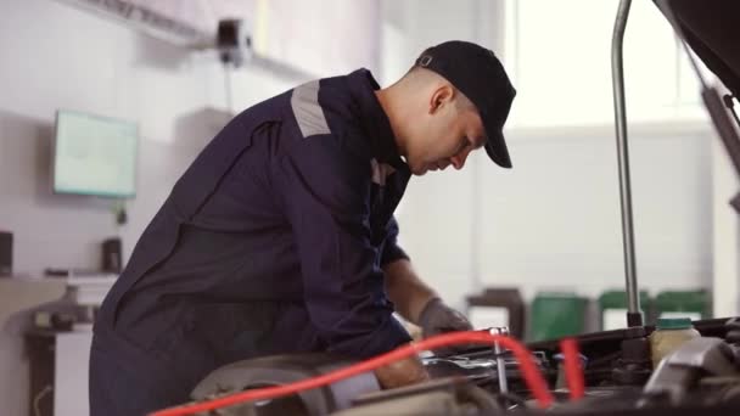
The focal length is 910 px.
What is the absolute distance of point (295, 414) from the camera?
1.00 metres

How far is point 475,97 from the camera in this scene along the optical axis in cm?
145

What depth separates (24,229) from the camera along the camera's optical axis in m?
3.64

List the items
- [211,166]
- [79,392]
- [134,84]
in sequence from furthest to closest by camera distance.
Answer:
[134,84] > [79,392] > [211,166]

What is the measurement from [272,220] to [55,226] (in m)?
2.69

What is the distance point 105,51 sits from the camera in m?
4.02

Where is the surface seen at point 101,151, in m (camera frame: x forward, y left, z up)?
(3.94, 1.16, 0.24)

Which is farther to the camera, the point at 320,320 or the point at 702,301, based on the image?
the point at 702,301

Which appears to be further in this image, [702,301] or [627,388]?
[702,301]

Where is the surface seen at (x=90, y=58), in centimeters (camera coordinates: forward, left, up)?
(394, 121, 65)

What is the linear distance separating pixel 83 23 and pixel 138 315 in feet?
9.15

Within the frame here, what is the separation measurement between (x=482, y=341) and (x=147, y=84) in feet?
12.1

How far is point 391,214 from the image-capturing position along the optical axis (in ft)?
5.39

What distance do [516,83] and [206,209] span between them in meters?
5.43

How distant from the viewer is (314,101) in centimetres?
139

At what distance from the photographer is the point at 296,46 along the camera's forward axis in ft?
17.5

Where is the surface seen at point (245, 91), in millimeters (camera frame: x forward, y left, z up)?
(5047, 692, 644)

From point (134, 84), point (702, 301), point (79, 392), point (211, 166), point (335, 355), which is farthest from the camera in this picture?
point (702, 301)

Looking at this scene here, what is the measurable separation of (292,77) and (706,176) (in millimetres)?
2810

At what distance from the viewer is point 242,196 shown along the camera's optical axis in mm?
1407

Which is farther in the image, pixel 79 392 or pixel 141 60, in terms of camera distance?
pixel 141 60

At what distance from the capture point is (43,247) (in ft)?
12.2

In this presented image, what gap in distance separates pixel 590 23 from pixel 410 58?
140 centimetres
